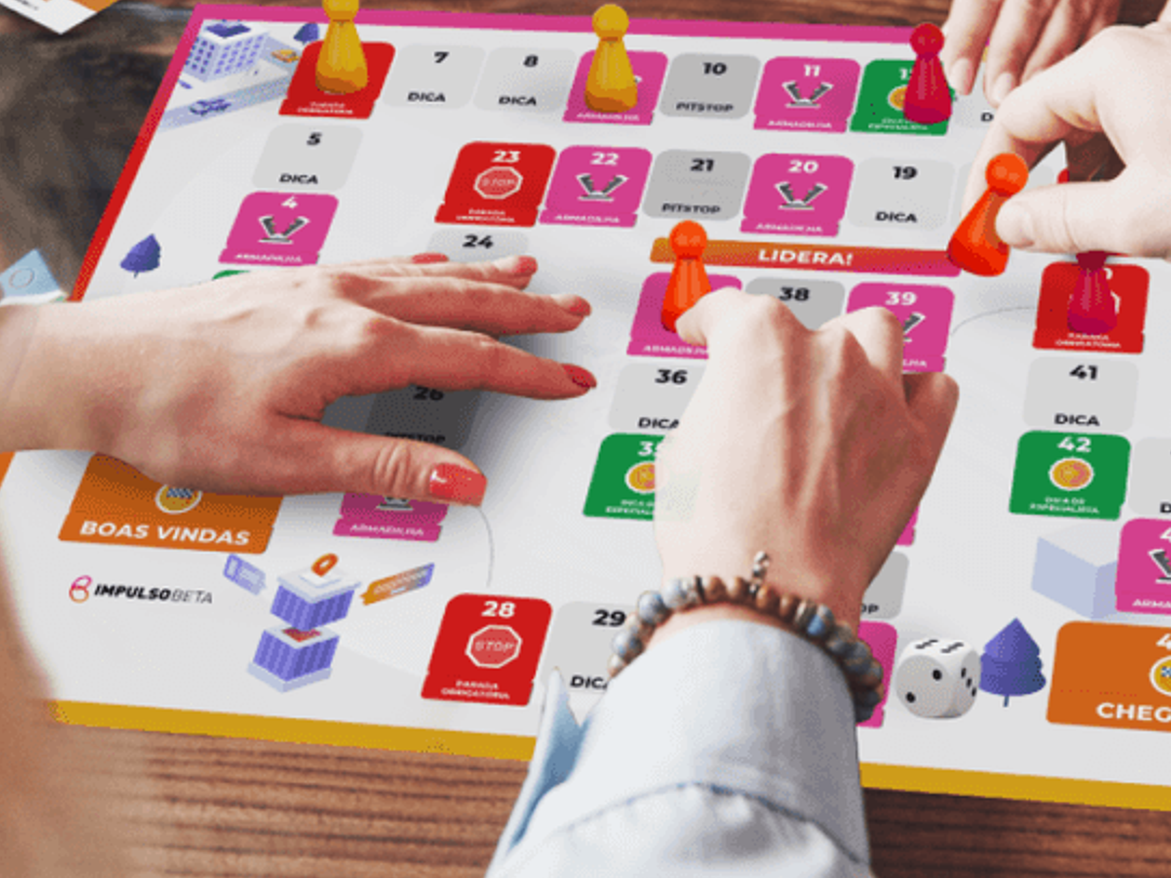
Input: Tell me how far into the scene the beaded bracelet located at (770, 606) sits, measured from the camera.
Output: ~0.673 m
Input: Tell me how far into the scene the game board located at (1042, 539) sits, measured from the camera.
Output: ~0.763 m
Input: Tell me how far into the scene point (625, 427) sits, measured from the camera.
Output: ~0.802 m
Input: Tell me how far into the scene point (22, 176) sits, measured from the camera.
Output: ~0.902 m
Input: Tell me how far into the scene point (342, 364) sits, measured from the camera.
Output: ~0.800 m
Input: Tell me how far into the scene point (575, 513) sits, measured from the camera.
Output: ~0.777 m
